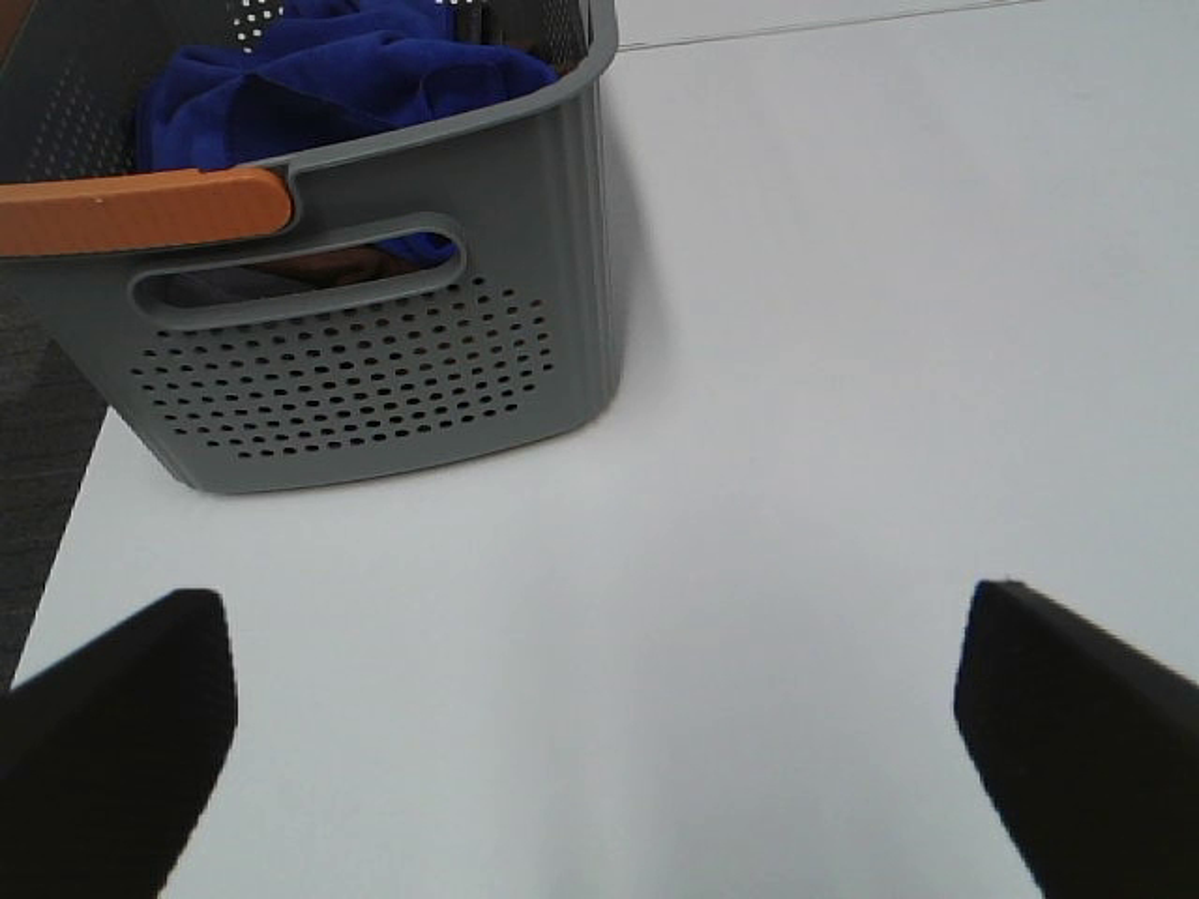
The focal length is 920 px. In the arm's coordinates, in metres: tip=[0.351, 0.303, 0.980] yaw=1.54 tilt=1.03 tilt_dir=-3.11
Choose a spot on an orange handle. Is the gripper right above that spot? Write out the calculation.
Orange handle: at (141, 208)
Going straight down, the gripper lands: below the picture
Error right in the picture ≈ -0.152 m
Error up in the picture ≈ 0.187 m
Picture right, in the arm's axes = (cos(yaw), sin(yaw)) = (cos(1.54), sin(1.54)) = (0.031, 1.000)
Picture up, in the arm's axes = (-sin(yaw), cos(yaw)) = (-1.000, 0.031)
Move = error right × picture right + error up × picture up = -0.152 × (0.031, 1.000) + 0.187 × (-1.000, 0.031) = (-0.192, -0.146) m
Target = tip + move = (0.351, 0.303) + (-0.192, -0.146) = (0.159, 0.157) m
Length of the move = √((-0.192)² + (-0.146)²) = 0.241 m
Lined up (within 0.02 m)? 0.241 ≥ 0.02, so no
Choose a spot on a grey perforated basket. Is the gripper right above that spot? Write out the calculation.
Grey perforated basket: at (373, 354)
Going straight down, the gripper lands: below the picture
Error right in the picture ≈ -0.103 m
Error up in the picture ≈ 0.203 m
Picture right, in the arm's axes = (cos(yaw), sin(yaw)) = (cos(1.54), sin(1.54)) = (0.031, 1.000)
Picture up, in the arm's axes = (-sin(yaw), cos(yaw)) = (-1.000, 0.031)
Move = error right × picture right + error up × picture up = -0.103 × (0.031, 1.000) + 0.203 × (-1.000, 0.031) = (-0.206, -0.097) m
Target = tip + move = (0.351, 0.303) + (-0.206, -0.097) = (0.145, 0.206) m
Length of the move = √((-0.206)² + (-0.097)²) = 0.228 m
Lined up (within 0.02 m)? 0.228 ≥ 0.02, so no
